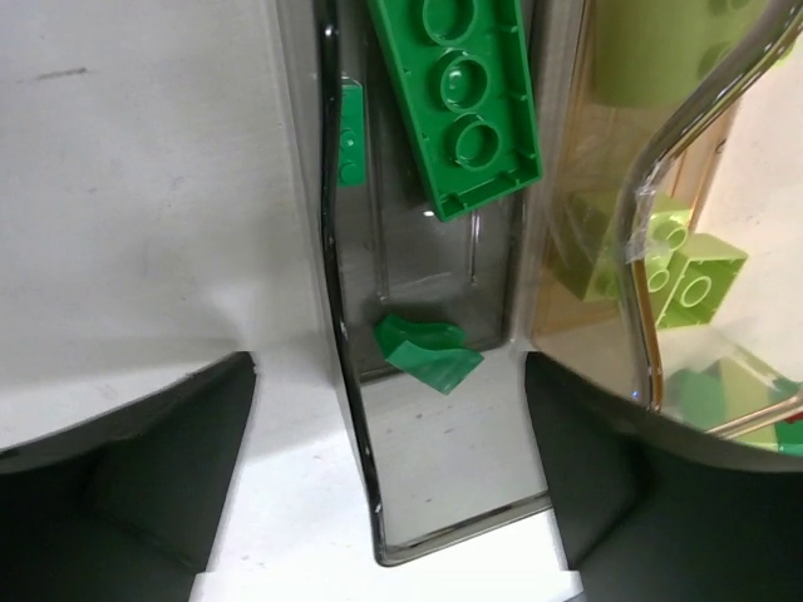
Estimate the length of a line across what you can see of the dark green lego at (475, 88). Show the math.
Real span: about 3.2 cm
Edges: (402, 112), (530, 72)
Span in the image = sqrt((530 - 402)^2 + (112 - 72)^2) = 134 px
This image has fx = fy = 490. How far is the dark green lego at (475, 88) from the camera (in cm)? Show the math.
Depth = focal length * real span / span in the image = 490 * 3.2 / 134 = 11.7 cm
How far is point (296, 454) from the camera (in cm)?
18.8
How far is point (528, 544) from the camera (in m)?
0.311
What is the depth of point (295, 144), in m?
0.123
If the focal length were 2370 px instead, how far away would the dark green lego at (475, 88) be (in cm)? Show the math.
Depth = focal length * real span / span in the image = 2370 * 3.2 / 134 = 56.6 cm
